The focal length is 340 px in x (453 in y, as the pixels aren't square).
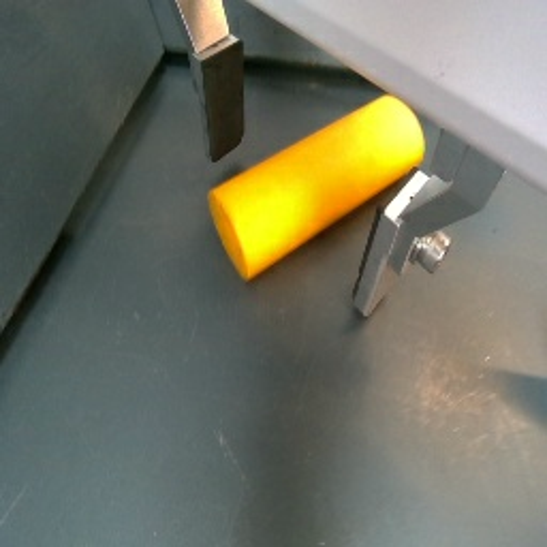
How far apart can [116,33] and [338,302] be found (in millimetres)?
170

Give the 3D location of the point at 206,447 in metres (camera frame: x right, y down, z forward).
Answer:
(-0.020, 0.043, 0.111)

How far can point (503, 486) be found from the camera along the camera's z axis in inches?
4.14

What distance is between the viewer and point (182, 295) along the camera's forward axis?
139mm

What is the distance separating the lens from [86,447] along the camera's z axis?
11.1 cm

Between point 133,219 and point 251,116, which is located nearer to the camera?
point 133,219

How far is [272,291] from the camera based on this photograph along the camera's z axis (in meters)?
0.140

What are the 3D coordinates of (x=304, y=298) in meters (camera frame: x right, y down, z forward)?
(0.015, 0.007, 0.139)

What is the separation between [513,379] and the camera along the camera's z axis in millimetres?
122

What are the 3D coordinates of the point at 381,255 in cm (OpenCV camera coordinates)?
(3.9, -0.5, 11.5)

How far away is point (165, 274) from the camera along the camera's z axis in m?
0.144

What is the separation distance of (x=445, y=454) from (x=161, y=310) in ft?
0.363

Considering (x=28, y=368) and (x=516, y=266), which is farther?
(x=516, y=266)

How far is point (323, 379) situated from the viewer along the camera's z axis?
122mm

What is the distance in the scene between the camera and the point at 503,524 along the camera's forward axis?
0.100 m

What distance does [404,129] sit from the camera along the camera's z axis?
0.155 meters

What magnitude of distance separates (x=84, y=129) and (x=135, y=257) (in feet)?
0.195

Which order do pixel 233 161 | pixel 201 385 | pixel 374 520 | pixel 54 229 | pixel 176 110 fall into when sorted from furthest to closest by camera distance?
pixel 176 110
pixel 233 161
pixel 54 229
pixel 201 385
pixel 374 520

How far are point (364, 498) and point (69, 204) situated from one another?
15.1cm

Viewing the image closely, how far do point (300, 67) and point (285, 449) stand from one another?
17.4 centimetres

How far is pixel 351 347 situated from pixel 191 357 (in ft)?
0.200

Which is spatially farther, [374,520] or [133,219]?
[133,219]

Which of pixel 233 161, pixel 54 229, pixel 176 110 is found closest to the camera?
pixel 54 229
